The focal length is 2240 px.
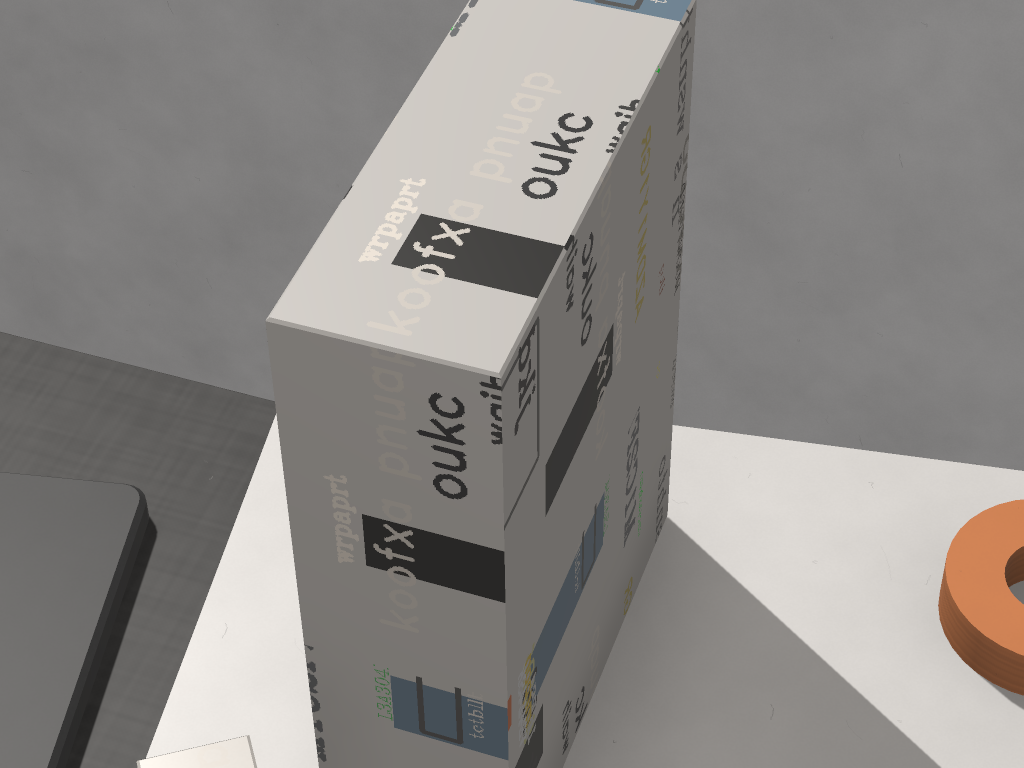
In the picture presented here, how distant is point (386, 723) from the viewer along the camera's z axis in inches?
24.65

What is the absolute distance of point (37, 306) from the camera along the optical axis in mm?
1398

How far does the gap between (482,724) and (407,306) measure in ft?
0.45

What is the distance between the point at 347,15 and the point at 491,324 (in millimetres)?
654

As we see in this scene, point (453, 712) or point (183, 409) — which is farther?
point (183, 409)

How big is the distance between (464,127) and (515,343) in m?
0.08

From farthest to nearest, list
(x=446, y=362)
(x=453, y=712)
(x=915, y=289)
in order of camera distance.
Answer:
1. (x=915, y=289)
2. (x=453, y=712)
3. (x=446, y=362)

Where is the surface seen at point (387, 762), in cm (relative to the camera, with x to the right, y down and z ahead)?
(-3.5, 10.8, 63.9)

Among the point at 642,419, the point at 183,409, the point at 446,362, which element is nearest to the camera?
the point at 446,362

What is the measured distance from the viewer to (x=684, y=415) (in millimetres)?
1265

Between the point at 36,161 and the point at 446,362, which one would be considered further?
the point at 36,161

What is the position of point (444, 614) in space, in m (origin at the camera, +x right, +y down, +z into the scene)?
(-0.018, 0.060, 0.583)

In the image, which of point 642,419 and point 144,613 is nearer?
point 642,419

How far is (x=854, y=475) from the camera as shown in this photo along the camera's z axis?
30.83 inches

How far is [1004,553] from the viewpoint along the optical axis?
732mm

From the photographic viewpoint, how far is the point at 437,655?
1.955ft

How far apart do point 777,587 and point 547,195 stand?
0.768 ft

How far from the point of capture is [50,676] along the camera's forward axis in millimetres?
711

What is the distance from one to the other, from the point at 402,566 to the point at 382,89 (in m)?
0.64

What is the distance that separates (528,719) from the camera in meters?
0.63

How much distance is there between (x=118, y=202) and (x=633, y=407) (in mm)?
700

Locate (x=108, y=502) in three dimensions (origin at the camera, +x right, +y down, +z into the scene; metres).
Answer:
(-0.137, 0.040, 0.764)

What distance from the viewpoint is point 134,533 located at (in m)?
0.76
